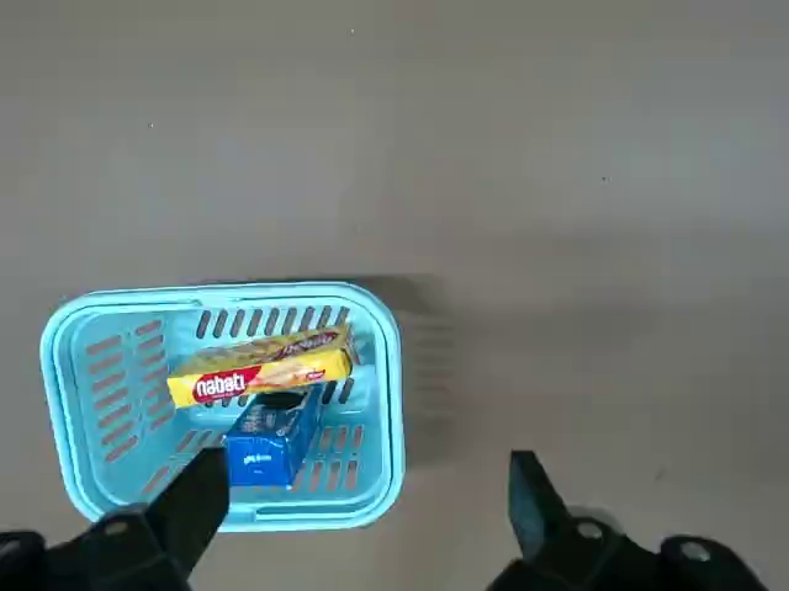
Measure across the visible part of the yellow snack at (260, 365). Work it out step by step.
True size ≈ 20.5 cm
Opposite edges: (167, 383), (353, 349)
Apparent size = sqrt((353 - 167)^2 + (383 - 349)^2) = 189 px
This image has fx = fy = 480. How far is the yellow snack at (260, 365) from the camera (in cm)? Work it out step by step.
Depth = focal length * true size / apparent size = 480 * 20.5 / 189 = 52.1 cm
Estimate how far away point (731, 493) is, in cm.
63.4
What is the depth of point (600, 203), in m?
0.566
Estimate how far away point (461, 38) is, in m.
0.534
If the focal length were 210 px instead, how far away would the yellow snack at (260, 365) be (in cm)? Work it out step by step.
Depth = focal length * true size / apparent size = 210 * 20.5 / 189 = 22.8 cm
